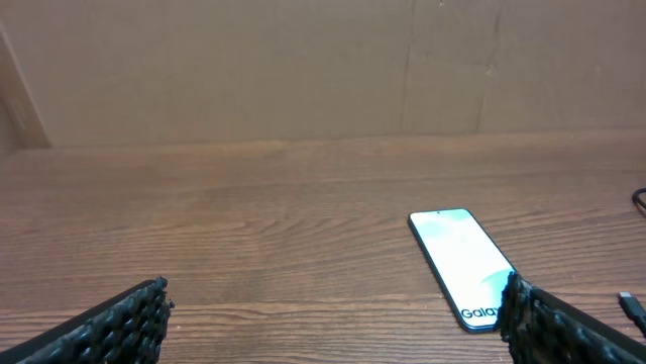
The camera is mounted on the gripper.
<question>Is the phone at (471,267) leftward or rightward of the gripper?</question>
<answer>right</answer>
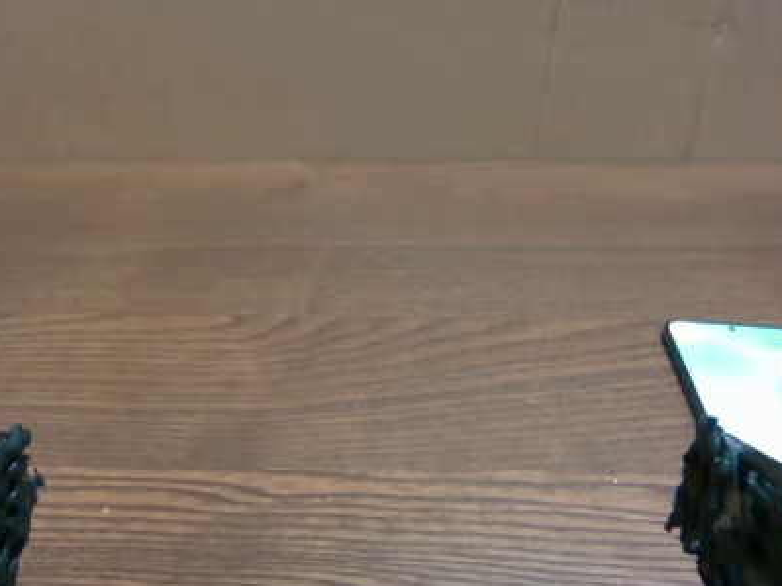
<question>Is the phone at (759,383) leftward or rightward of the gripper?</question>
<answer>right</answer>
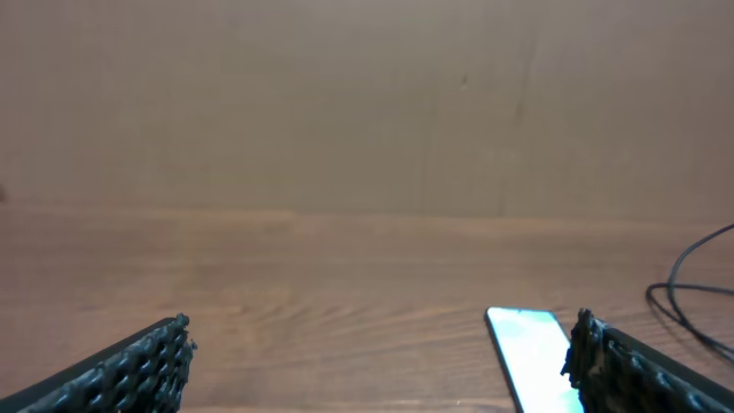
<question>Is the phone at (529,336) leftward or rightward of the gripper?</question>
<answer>right</answer>
